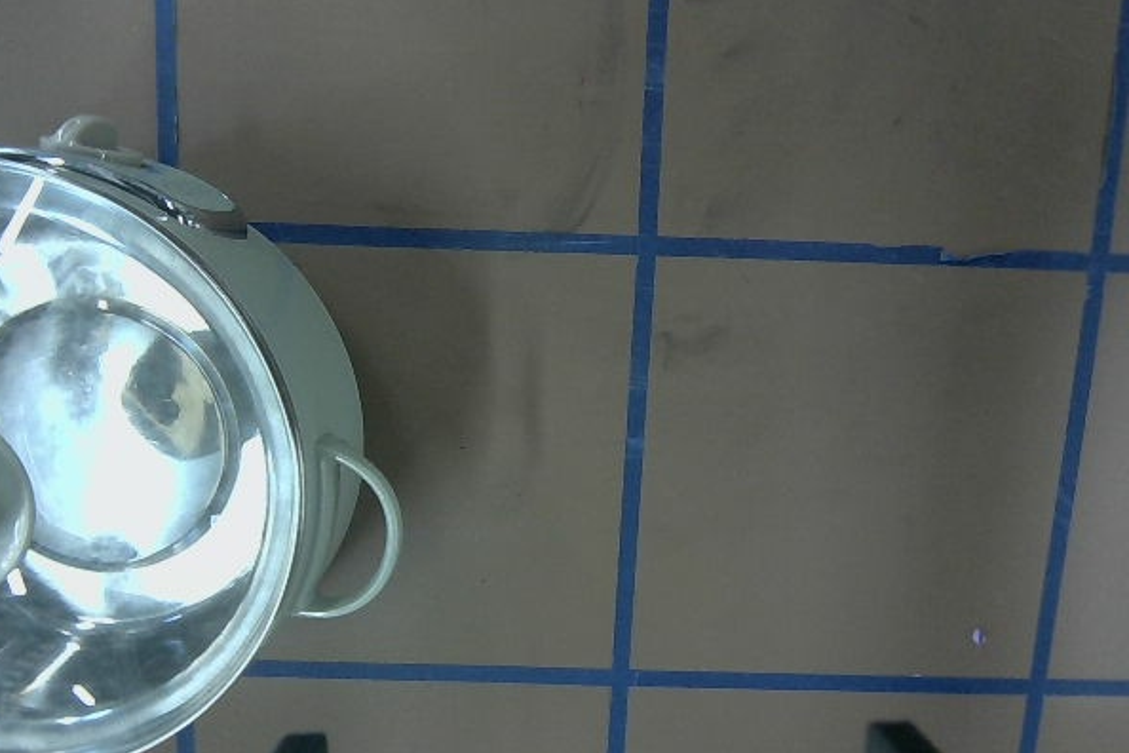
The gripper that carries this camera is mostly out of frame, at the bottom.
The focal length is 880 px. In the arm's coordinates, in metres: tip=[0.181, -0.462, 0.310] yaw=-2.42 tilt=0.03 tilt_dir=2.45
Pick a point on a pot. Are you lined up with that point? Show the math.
Pot: at (137, 440)
Spot straight below the gripper: (546, 456)
Error right in the picture ≈ -0.189 m
Error up in the picture ≈ 0.021 m
Picture right, in the arm's axes = (cos(yaw), sin(yaw)) = (cos(-2.42), sin(-2.42)) = (-0.751, -0.661)
Picture up, in the arm's axes = (-sin(yaw), cos(yaw)) = (0.661, -0.751)
Move = error right × picture right + error up × picture up = -0.189 × (-0.751, -0.661) + 0.021 × (0.661, -0.751) = (0.156, 0.109) m
Target = tip + move = (0.181, -0.462) + (0.156, 0.109) = (0.337, -0.353) m
Distance to move = √(0.156² + 0.109²) = 0.190 m
Lined up (within 0.02 m)? 0.190 ≥ 0.02, so no
